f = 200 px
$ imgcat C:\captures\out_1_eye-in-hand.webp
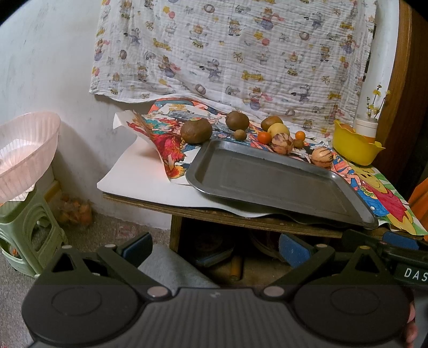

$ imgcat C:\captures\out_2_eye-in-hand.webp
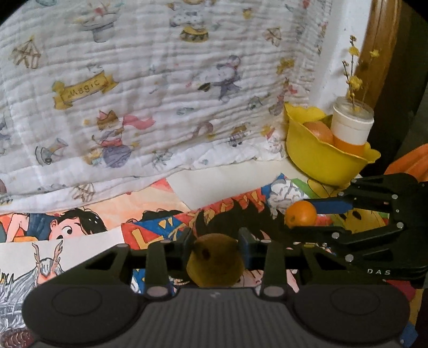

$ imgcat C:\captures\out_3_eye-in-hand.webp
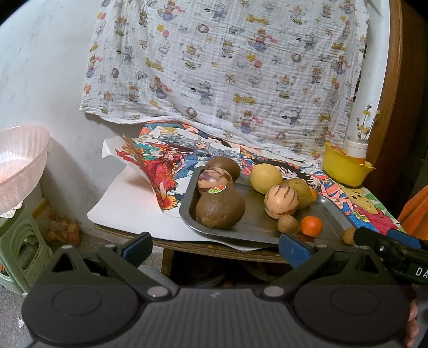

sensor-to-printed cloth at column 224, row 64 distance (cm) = 52.8
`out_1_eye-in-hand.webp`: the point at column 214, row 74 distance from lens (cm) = 55.6
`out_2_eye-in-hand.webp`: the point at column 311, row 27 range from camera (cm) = 25.0
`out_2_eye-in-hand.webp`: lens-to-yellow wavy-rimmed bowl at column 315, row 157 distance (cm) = 31.4
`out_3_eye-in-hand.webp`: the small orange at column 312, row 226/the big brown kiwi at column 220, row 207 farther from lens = small orange
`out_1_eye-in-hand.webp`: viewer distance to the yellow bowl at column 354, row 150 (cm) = 51.3
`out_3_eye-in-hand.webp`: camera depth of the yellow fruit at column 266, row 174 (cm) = 34.1
